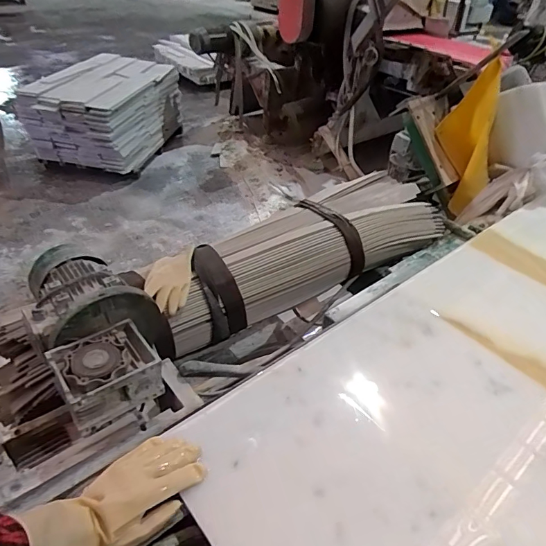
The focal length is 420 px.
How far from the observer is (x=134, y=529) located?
1.711 ft

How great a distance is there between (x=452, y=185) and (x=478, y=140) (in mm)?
164

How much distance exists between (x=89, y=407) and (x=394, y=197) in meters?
1.010

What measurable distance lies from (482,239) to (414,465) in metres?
0.678

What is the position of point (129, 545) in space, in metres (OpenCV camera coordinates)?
(-0.177, 0.336, 0.518)

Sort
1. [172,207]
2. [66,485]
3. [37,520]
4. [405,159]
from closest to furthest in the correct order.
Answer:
[37,520] < [66,485] < [405,159] < [172,207]

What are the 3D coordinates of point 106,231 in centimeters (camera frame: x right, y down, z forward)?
(-90.1, -22.7, 227.6)

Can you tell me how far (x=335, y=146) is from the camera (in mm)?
2736

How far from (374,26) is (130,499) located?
263.2 cm

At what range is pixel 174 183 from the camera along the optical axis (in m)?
2.730

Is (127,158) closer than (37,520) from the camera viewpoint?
No

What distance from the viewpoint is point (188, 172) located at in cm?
282.1

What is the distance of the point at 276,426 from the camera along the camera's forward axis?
670 mm

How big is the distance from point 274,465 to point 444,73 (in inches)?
98.81

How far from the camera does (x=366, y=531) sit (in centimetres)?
56.0

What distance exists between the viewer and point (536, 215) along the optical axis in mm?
1234

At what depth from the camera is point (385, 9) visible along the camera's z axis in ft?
7.543

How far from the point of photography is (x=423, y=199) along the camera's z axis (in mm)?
1325

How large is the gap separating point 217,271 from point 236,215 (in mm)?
1466

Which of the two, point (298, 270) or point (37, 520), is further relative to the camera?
point (298, 270)

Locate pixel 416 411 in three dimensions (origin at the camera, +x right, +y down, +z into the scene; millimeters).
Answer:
(238, 231, 701)

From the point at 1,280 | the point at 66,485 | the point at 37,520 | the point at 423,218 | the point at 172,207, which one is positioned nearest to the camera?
the point at 37,520
